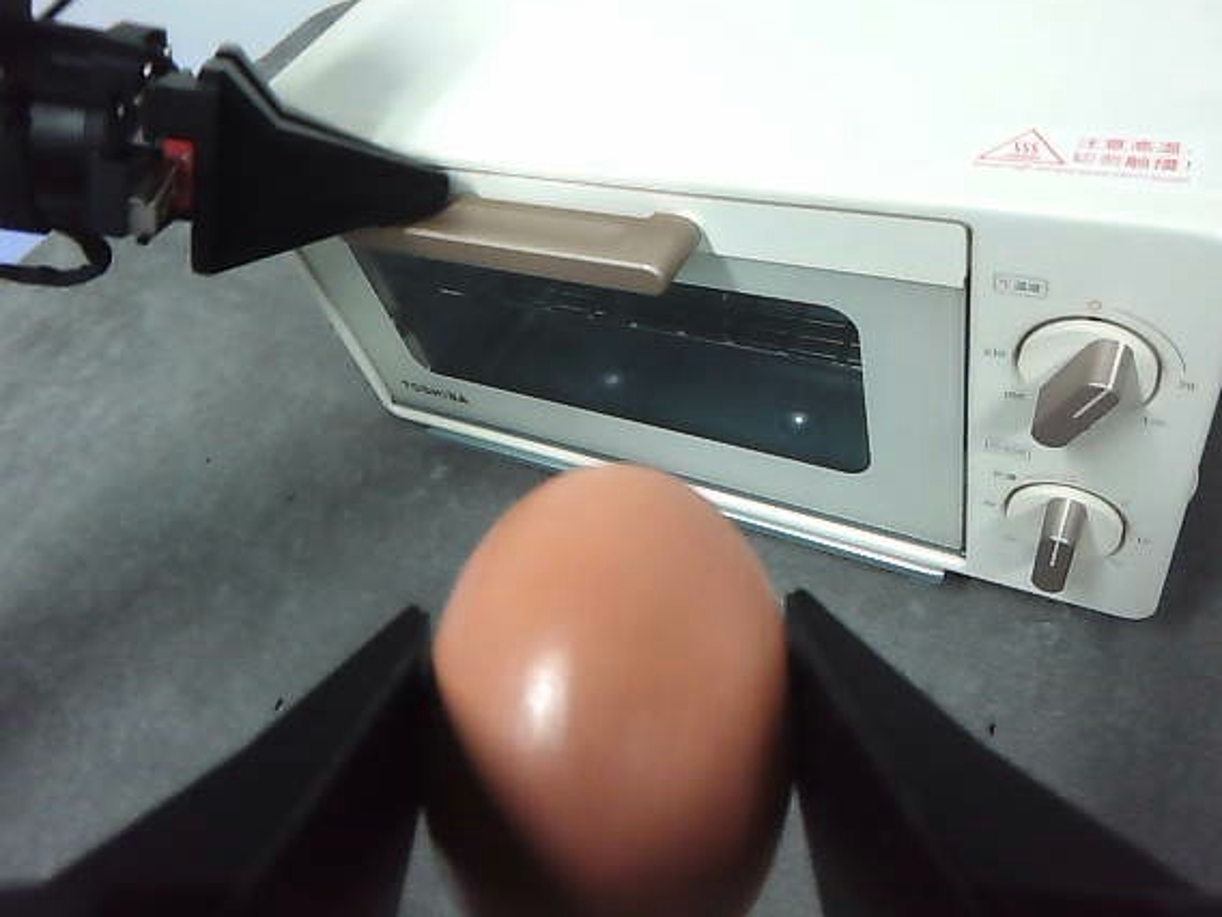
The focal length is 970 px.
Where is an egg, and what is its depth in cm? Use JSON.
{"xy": [612, 778], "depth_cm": 8.9}
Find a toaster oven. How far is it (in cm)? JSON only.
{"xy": [855, 218], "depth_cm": 27.1}
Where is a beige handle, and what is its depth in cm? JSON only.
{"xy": [635, 255], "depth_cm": 29.2}
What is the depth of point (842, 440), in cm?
36.6
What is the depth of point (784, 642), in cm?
10.8
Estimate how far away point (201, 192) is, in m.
0.307
